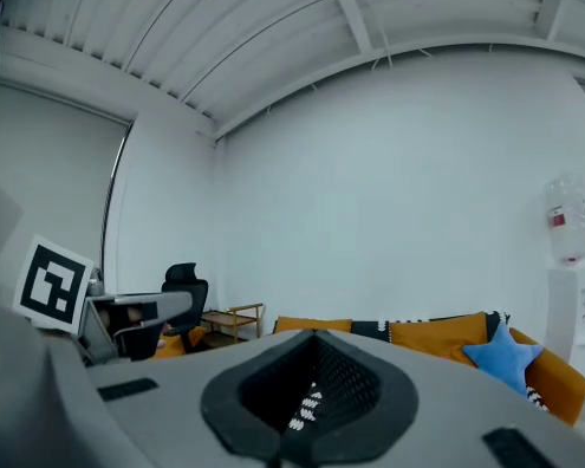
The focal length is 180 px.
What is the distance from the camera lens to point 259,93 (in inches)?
67.31

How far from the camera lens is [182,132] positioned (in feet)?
5.86

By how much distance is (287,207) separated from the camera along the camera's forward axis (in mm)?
1488

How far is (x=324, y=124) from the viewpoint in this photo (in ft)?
4.59

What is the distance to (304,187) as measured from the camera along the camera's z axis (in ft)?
4.67

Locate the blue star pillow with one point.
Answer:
(506, 356)

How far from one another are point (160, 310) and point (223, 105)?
2452 millimetres

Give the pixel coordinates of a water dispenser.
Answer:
[566,252]

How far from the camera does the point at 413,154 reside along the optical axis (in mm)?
984

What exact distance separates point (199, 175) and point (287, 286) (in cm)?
162.5

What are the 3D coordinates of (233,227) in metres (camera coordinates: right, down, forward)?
(-0.616, -0.071, 1.848)

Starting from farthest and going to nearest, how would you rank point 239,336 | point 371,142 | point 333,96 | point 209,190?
1. point 209,190
2. point 239,336
3. point 333,96
4. point 371,142

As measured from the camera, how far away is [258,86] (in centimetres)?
163.4

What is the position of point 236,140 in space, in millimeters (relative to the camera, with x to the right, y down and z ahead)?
(-700, -1153, 2072)

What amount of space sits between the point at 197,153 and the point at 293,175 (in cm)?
132.6

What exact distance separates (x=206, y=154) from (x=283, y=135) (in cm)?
107.2

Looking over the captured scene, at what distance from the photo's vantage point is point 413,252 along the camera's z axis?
92.7 centimetres

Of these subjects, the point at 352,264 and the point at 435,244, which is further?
the point at 352,264

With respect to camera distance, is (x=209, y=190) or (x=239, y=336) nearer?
(x=239, y=336)
